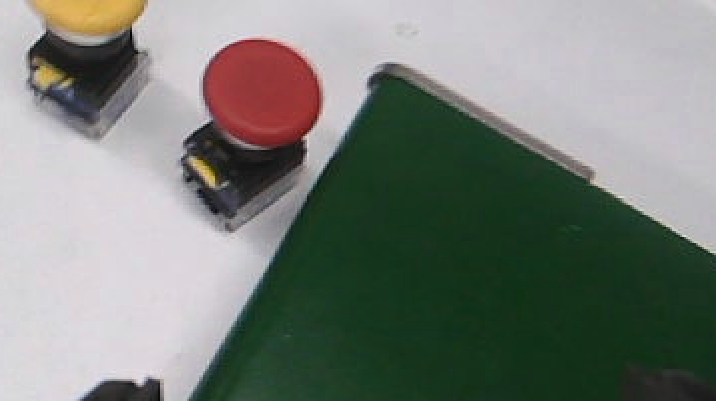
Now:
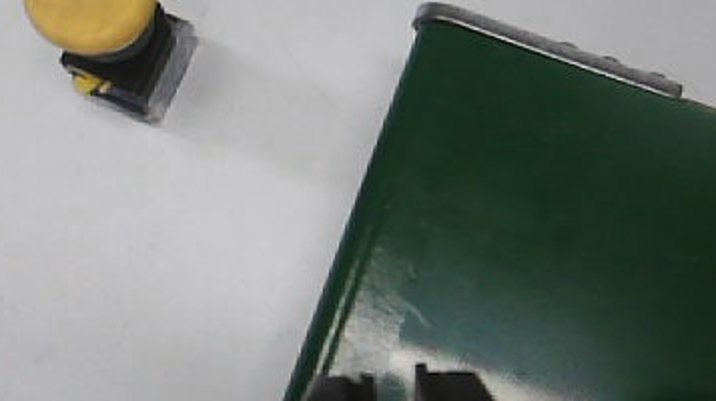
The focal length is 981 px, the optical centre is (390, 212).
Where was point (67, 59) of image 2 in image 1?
[39, 48]
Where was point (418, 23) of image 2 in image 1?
[375, 79]
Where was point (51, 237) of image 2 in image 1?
out of view
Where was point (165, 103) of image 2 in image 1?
[111, 121]
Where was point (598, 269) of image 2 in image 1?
[507, 309]
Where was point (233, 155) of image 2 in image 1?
[164, 184]
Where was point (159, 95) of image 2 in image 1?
[109, 110]
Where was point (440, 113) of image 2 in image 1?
[386, 151]
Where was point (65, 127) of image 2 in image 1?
[4, 126]
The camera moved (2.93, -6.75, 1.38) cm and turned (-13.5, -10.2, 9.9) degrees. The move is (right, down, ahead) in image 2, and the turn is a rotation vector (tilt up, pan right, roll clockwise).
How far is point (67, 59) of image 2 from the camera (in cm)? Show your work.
Match in image 1: (39, 48)
Lens distortion: small
Without the rotation = (39, 48) rotated by (13.5, 10.2, -9.9) degrees = (168, -138)
Parallax in y = -138 − 59 = -197 px
Pixels from centre = -138 − 212 = -350 px
Depth = (focal length × move down − pixels from centre × move ahead) / parallax = (981 × (-6.75) − (-350) × 1.38) / (-197) = (-6621.75 − (-483)) / (-197) = -6138.75 / (-197) = 31.2 cm
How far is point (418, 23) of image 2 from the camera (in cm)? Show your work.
Match in image 1: (375, 79)
Lens distortion: small
Without the rotation = (375, 79) rotated by (13.5, 10.2, -9.9) degrees = (510, -182)
Parallax in y = -182 − 23 = -205 px
Pixels from centre = -182 − 212 = -394 px
Depth = (focal length × move down − pixels from centre × move ahead) / parallax = (981 × (-6.75) − (-394) × 1.38) / (-205) = (-6621.75 − (-543.72)) / (-205) = -6078.03 / (-205) = 29.6 cm
